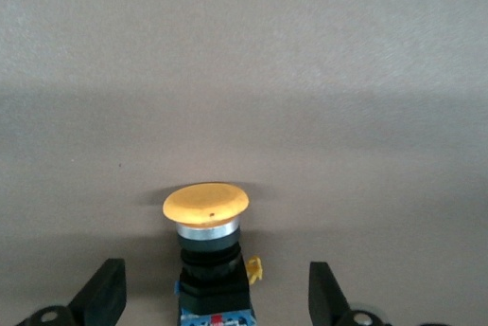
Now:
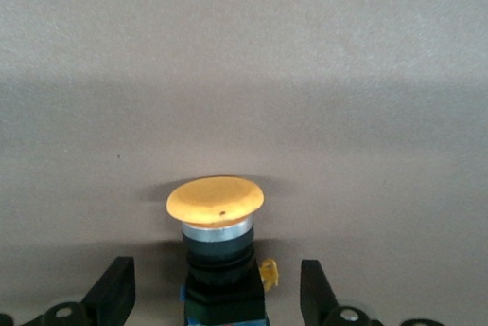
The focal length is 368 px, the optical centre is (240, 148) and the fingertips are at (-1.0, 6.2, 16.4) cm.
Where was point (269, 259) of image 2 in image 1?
[254, 256]
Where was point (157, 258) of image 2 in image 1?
[153, 254]
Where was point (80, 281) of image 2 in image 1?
[73, 277]
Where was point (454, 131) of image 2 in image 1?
[419, 142]
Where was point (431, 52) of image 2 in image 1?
[397, 72]
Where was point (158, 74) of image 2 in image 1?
[155, 92]
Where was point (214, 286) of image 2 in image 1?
[205, 279]
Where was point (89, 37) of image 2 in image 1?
[94, 60]
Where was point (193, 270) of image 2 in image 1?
[186, 266]
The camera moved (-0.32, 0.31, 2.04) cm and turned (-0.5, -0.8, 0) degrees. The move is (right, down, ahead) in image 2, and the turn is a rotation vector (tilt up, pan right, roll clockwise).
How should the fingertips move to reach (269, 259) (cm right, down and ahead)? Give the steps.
Same point in image 1: (254, 256)
Lens distortion: small, but there's too little parallax to triangulate reliably
Depth ≈ 17.3 cm
Right of the camera = (x - centre x) * depth / focal length = (269 - 240) * 17.3 / 368 = 1.4 cm
Down from the camera = (y - centre y) * depth / focal length = (259 - 148) * 17.3 / 368 = 5.2 cm
Offset = (right, down, depth) - fingertips = (1.4, 5.2, 17.3) - (-1.0, 6.2, 16.4) = (2.4, -1.0, 0.9) cm
Between the fingers? maybe
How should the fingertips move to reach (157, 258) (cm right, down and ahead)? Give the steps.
Same point in image 1: (153, 254)
Lens distortion: small
Corrected for the turn = (153, 254) rotated by (0.5, 0.8, 0) degrees = (159, 250)
Shift in y = 250 - 258 = -8 px, too small to triangulate
Depth ≈ 16.9 cm
Right of the camera = (x - centre x) * depth / focal length = (157 - 240) * 16.9 / 368 = -3.8 cm
Down from the camera = (y - centre y) * depth / focal length = (258 - 148) * 16.9 / 368 = 5.1 cm
Offset = (right, down, depth) - fingertips = (-3.8, 5.1, 16.9) - (-1.0, 6.2, 16.4) = (-2.8, -1.1, 0.5) cm
Between the fingers? maybe
